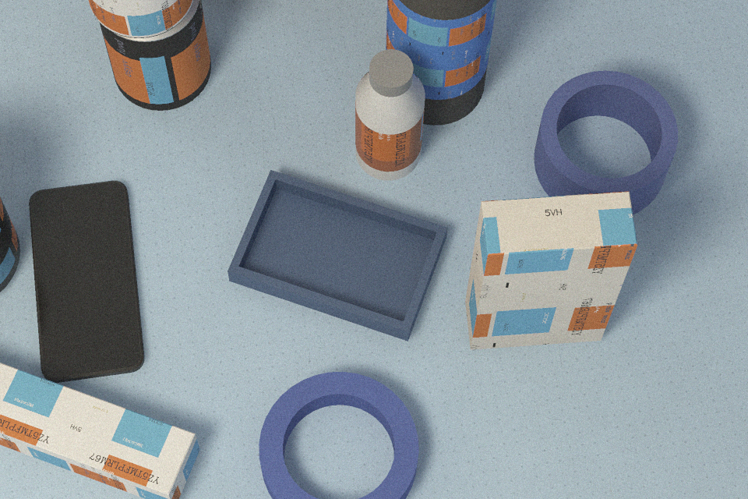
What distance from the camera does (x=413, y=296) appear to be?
1168 mm

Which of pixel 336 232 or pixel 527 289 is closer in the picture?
pixel 527 289

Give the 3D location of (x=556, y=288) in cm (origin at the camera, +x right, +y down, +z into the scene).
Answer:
(11.9, 2.5, 107.6)

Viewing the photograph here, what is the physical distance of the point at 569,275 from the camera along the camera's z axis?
1.058 m

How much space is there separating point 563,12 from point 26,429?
51.9 centimetres

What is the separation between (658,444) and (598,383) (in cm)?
6.0

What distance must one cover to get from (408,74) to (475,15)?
0.197 feet

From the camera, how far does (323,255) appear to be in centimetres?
119.7

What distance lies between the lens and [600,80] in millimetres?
1206

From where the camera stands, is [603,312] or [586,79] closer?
[603,312]

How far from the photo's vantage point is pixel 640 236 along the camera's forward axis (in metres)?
1.209

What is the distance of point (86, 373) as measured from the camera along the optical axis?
45.44 inches

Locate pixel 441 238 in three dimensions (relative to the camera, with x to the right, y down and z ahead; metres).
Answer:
(0.048, -0.008, 1.186)

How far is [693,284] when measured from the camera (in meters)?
1.194

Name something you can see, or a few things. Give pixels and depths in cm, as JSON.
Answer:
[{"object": "bottle", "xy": [389, 117], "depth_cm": 114.1}, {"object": "tray", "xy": [338, 255], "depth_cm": 119.7}]

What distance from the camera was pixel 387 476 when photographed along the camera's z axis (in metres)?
1.110

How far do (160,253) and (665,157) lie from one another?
1.213 ft
